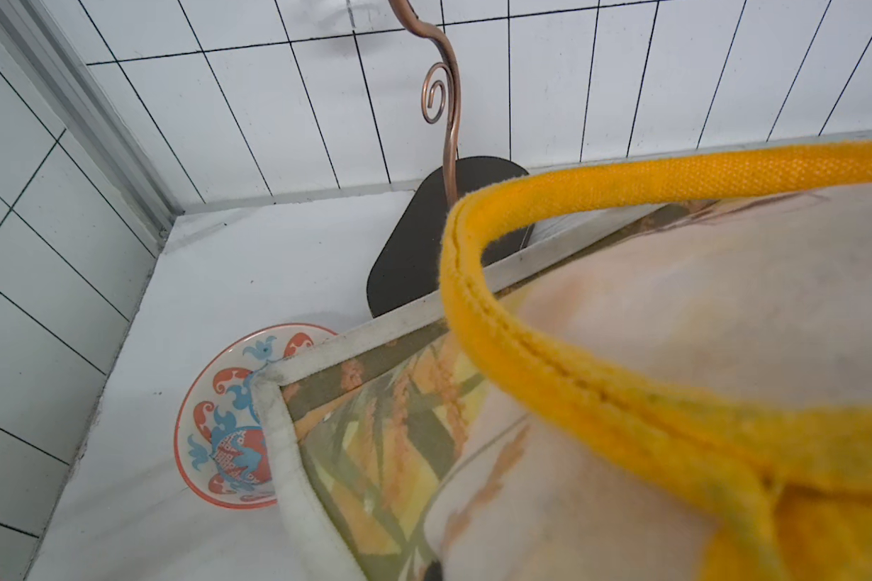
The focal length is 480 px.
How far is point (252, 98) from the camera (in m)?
0.442
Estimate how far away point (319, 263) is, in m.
0.441
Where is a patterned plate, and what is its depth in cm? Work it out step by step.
Position in the image: (221, 444)
Edge pixels: (210, 501), (273, 326)
Size in the image = sqrt((273 - 210)^2 + (501 - 326)^2) = 186 px
True size ≈ 11.4 cm
Depth = focal length * true size / size in the image = 480 * 11.4 / 186 = 29.4 cm
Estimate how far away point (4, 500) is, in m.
0.339
